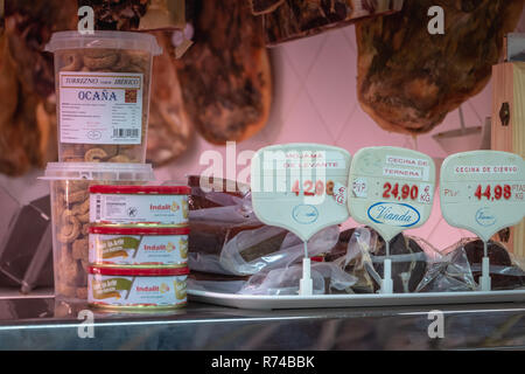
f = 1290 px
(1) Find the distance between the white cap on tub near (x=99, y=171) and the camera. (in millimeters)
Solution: Around 1470 mm.
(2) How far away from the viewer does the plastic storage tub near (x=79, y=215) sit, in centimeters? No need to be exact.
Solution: Roughly 147 cm.
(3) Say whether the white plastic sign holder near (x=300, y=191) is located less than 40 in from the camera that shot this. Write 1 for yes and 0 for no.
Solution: 0
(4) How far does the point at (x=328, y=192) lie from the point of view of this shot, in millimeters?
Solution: It's 1429 mm away.
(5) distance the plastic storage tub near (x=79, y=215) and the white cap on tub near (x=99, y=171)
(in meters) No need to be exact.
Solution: I'd say 0.06 m.
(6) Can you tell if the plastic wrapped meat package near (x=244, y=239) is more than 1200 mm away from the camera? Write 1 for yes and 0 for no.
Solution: 1
